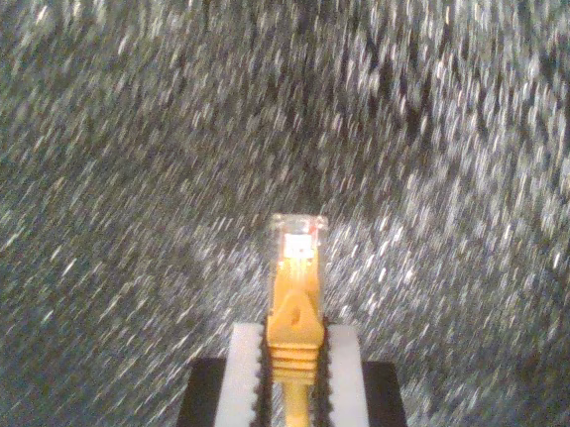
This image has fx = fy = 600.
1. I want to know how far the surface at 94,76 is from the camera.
25.3 centimeters.
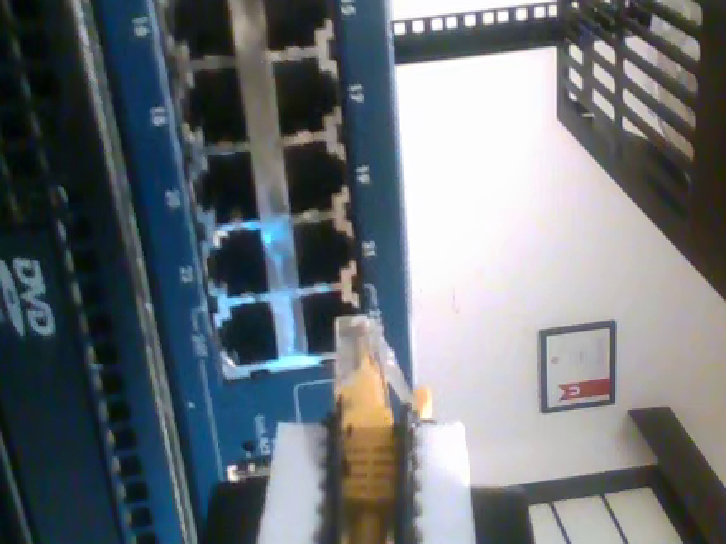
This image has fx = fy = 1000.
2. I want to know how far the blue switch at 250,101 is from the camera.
15.3 centimeters.
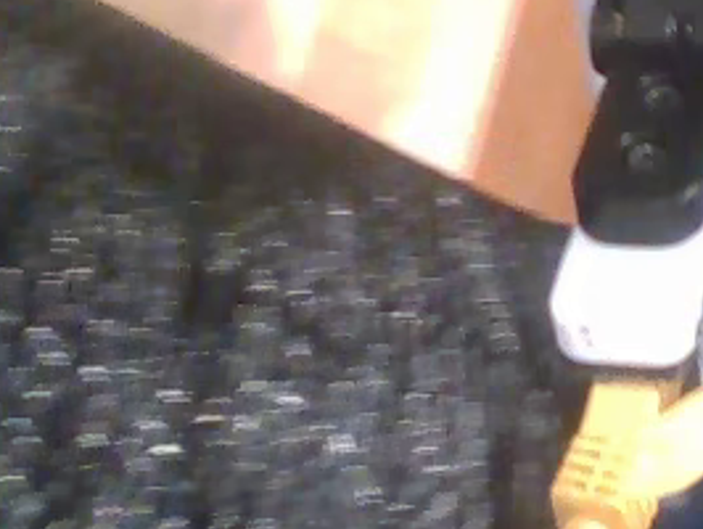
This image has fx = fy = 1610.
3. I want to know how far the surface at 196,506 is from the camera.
50.3 centimeters.
